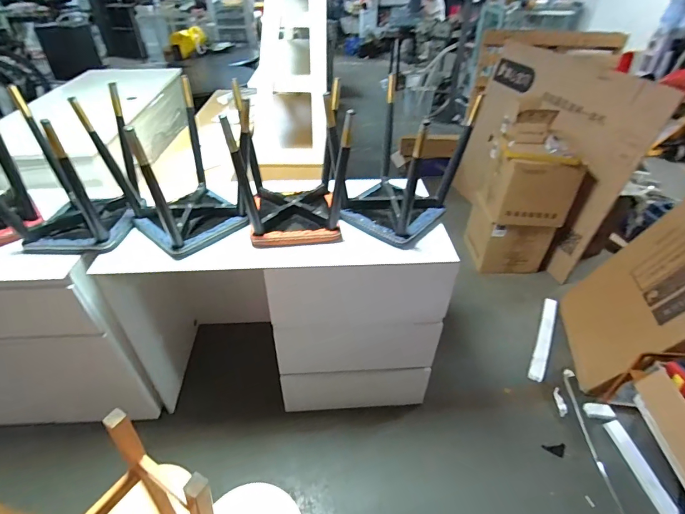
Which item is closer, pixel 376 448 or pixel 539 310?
pixel 376 448

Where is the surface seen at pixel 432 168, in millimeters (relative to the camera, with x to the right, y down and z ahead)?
(551, -541, 2301)

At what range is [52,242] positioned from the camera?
1135 millimetres

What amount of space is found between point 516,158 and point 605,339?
40.22 inches

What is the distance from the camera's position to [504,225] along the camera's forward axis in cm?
220.1

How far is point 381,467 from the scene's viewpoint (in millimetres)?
1489

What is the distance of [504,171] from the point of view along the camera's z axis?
207.3cm

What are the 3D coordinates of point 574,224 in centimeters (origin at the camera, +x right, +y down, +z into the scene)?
(134.2, -18.8, 216.9)

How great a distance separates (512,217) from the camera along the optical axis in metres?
2.145

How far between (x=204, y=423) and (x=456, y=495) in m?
1.084

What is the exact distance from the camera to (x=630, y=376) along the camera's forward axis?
60.03 inches

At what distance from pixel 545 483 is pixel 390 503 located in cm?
60.3

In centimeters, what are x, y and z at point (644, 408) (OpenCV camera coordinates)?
(110.1, 55.0, 136.7)

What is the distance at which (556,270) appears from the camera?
238.2 centimetres

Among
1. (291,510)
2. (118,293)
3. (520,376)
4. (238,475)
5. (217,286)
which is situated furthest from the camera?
(217,286)

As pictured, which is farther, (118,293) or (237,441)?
(237,441)

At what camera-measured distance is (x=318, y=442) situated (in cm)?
151.4

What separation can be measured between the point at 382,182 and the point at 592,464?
1.368 meters

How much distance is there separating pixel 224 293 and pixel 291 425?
31.17 inches

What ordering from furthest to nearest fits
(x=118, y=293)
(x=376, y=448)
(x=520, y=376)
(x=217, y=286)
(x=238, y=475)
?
(x=217, y=286), (x=520, y=376), (x=376, y=448), (x=238, y=475), (x=118, y=293)

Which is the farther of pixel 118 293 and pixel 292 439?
pixel 292 439

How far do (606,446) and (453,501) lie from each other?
69.1 cm

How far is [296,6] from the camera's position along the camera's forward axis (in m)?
2.331
